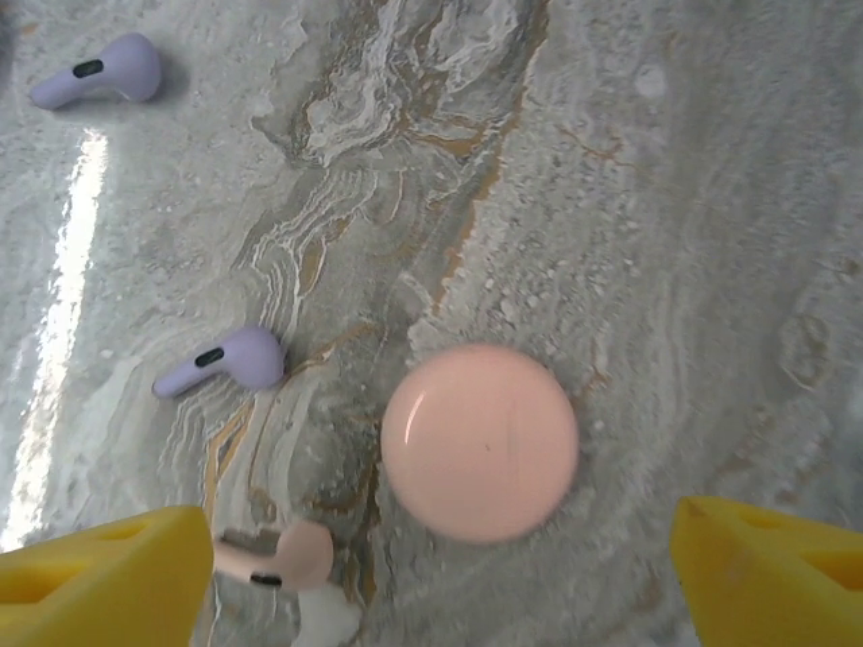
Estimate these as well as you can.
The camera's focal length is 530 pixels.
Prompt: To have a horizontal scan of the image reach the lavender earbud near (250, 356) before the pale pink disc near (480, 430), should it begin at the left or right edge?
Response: Left

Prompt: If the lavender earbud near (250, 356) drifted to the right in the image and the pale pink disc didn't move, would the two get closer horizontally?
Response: Yes

